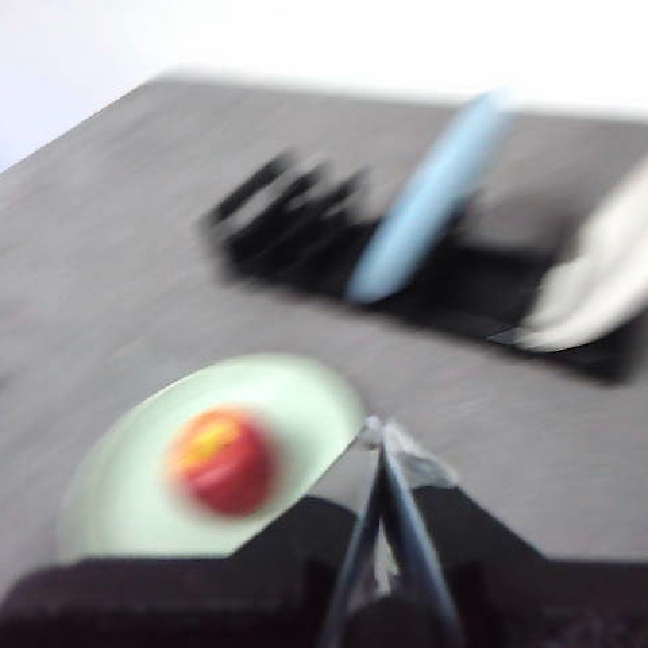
(1) For the apple, is its width over 0.03 m? True or false?
Solution: true
(2) Where along the depth axis is the green plate, counting from the camera in metres?
Solution: about 0.448 m
